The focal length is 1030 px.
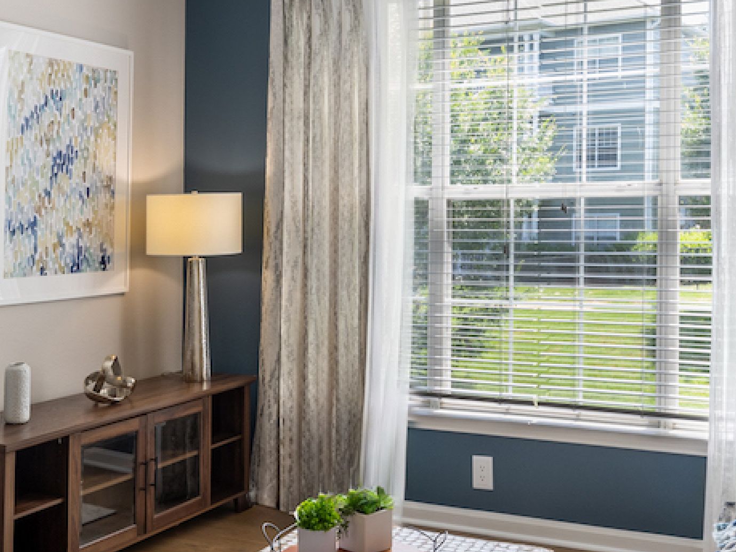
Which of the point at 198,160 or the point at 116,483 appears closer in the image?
the point at 116,483

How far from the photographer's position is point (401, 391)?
432 centimetres

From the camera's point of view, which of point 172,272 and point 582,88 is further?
point 172,272

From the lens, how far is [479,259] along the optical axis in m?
4.28

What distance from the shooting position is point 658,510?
4032 mm

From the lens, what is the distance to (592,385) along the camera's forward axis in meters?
4.12

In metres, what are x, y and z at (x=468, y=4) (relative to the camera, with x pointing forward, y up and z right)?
(4.23, 1.13, 0.41)

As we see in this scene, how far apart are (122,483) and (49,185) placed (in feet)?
3.89

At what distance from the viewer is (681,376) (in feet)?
13.0

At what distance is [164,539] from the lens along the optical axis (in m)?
4.15

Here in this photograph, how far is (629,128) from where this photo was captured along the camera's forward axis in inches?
157

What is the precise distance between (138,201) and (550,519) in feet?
7.18

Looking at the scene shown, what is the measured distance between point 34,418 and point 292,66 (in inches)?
71.8

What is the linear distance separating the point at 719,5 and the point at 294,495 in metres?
2.59

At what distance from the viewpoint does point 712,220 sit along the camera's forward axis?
12.3 ft

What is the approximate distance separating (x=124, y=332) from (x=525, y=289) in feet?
5.72

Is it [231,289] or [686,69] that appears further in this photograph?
[231,289]

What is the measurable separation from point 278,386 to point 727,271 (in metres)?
1.89

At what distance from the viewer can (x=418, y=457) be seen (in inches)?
175

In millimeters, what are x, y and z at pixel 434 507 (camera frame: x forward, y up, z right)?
(4426, -943, 260)

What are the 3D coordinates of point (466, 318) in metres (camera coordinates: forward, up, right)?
(4.33, -0.16, 0.39)
